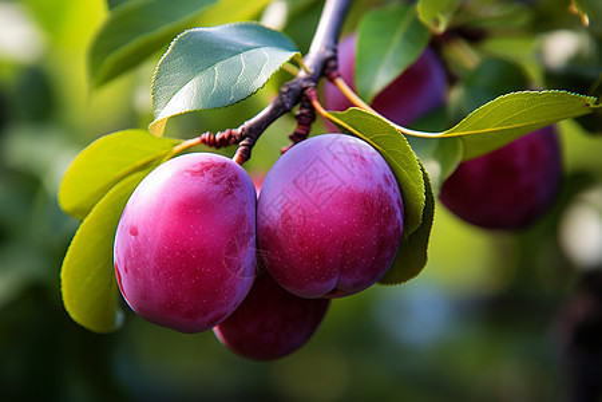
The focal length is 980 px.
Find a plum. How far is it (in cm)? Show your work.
Position in the image: (187, 243)
Endpoints: (167, 326), (210, 153)
Size in pixels = sqrt((210 - 167)**2 + (326 - 153)**2) = 178 px
True size ~ 4.9 cm
Depth = focal length * true size / size in pixels = 980 * 4.9 / 178 = 27.0 cm
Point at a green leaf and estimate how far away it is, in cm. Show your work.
Position in the image: (96, 263)
Endpoints: (83, 326), (119, 182)
Size in pixels = sqrt((119 - 83)**2 + (326 - 182)**2) = 148 px
True size ~ 4.4 cm
Depth = focal length * true size / size in pixels = 980 * 4.4 / 148 = 29.1 cm
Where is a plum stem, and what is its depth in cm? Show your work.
Position in the image: (361, 106)
Endpoints: (309, 94), (440, 136)
Size in pixels = sqrt((440 - 309)**2 + (136 - 94)**2) = 138 px
True size ~ 4.3 cm
Depth = focal length * true size / size in pixels = 980 * 4.3 / 138 = 30.5 cm
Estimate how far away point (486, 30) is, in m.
0.402
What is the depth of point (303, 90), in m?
0.291
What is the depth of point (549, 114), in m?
0.279
